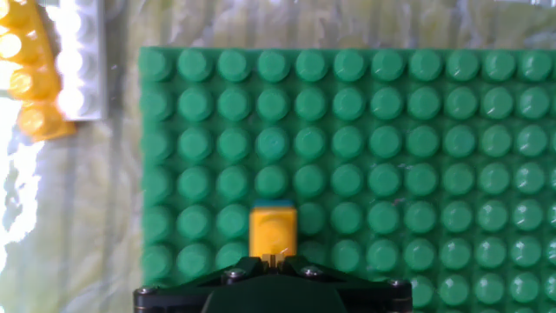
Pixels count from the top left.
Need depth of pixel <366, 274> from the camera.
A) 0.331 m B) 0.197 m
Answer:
A
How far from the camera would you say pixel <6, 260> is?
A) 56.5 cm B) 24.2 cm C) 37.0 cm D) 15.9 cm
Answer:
C
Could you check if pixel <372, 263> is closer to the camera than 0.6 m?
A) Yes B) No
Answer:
A
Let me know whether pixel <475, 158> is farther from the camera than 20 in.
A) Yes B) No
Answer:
B
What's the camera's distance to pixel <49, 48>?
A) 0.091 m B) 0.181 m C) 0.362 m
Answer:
C
